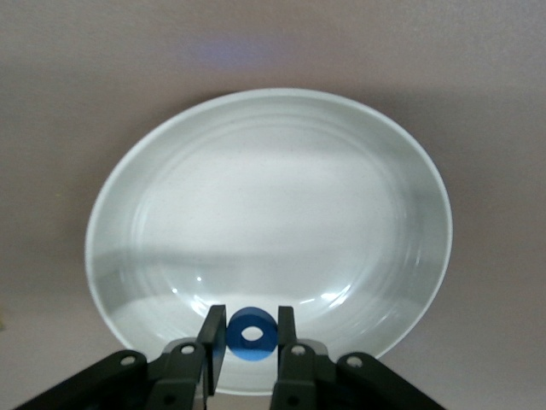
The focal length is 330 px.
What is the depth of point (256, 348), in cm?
15.0
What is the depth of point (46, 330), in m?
0.215
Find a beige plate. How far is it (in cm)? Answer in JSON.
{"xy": [358, 162], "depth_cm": 17.8}
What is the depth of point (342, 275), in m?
0.213
